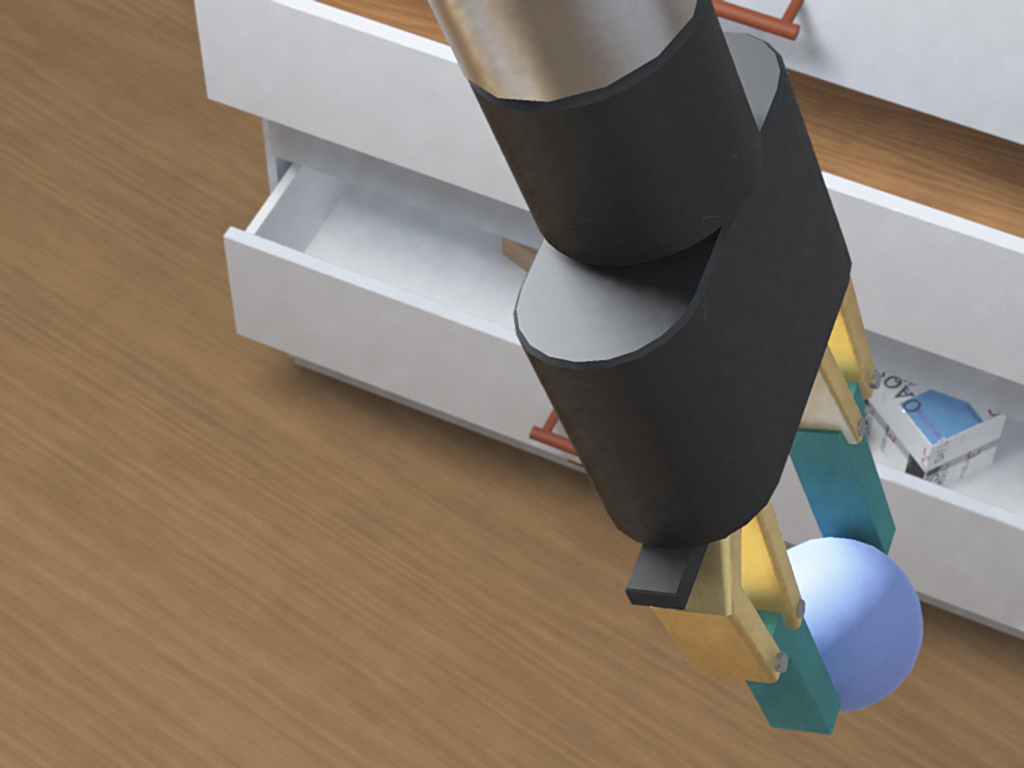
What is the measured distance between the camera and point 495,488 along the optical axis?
6.724ft

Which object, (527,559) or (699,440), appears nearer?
(699,440)

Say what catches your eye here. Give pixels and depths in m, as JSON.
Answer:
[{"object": "ball", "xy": [858, 617], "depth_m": 0.568}]

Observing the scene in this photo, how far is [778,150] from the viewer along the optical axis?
48.6cm

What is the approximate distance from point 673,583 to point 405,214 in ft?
5.148

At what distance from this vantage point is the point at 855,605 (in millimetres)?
569

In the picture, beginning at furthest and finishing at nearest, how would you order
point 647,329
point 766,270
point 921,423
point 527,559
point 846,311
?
point 527,559
point 921,423
point 846,311
point 766,270
point 647,329

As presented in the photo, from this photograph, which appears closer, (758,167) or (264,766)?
(758,167)

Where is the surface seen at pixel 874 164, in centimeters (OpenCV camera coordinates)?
(26.7, -16.2, 170.3)

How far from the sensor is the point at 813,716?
1.848 feet

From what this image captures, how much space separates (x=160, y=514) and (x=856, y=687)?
1510mm

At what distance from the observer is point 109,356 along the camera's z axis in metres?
2.135

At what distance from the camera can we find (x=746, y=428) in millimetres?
479

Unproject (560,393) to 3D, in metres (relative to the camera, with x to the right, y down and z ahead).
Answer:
(0.010, 0.002, 0.465)

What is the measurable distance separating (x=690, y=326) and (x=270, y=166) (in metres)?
1.503

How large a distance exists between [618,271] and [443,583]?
5.045ft

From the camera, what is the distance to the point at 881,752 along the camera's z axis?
1.895m

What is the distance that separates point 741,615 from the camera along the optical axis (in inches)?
20.01
